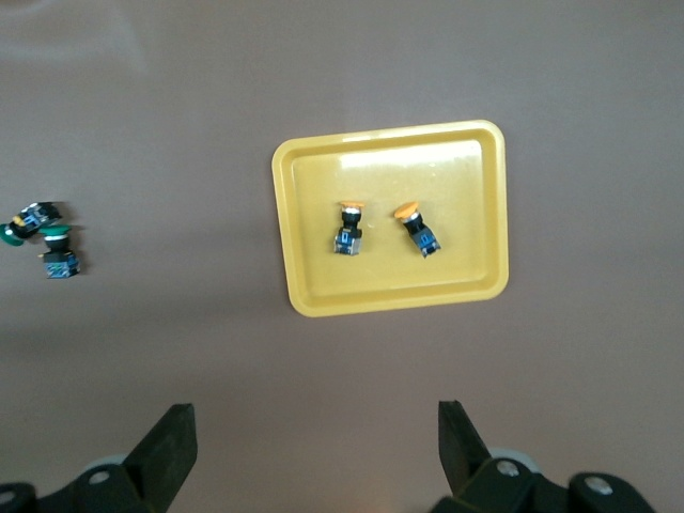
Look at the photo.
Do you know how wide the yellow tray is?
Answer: Roughly 33.1 centimetres.
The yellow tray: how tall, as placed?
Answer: Roughly 2.5 centimetres.
